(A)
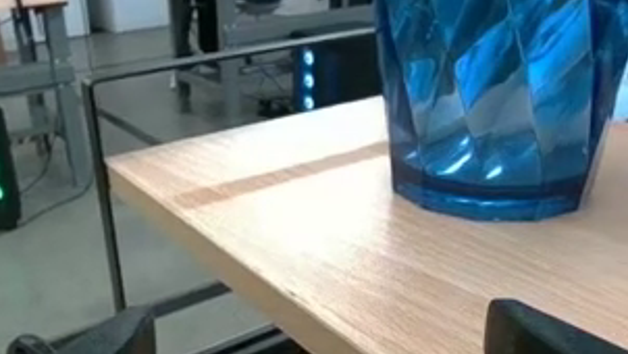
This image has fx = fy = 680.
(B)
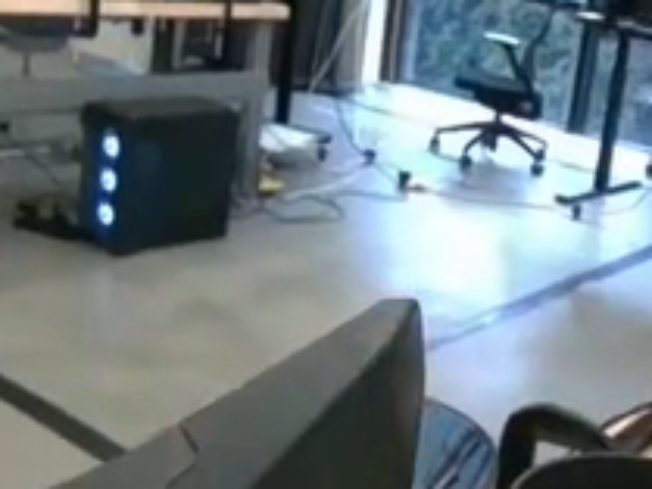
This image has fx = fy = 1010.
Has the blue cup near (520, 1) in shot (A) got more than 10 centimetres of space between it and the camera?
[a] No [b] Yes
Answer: b
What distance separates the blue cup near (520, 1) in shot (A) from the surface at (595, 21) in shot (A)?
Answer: 2.0 centimetres
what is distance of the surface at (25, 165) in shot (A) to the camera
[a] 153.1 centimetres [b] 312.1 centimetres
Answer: b
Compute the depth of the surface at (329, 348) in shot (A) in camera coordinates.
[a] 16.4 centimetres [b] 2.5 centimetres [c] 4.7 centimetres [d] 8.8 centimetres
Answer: a
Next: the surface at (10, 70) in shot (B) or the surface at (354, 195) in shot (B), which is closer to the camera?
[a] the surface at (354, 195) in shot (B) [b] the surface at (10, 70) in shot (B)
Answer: b
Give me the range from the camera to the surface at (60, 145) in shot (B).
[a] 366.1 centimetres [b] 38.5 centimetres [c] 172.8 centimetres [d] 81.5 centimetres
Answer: a
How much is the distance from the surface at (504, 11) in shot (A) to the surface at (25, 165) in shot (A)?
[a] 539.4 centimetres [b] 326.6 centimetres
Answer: b
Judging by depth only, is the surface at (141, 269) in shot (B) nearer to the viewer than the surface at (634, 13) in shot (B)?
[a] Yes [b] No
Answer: a
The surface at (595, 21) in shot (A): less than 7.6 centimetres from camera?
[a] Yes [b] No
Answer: b
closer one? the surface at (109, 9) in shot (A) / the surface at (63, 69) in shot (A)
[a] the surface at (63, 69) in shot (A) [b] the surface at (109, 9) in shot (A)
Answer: a
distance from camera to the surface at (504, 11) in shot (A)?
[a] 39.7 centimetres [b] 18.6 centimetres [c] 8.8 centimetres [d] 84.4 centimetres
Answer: b
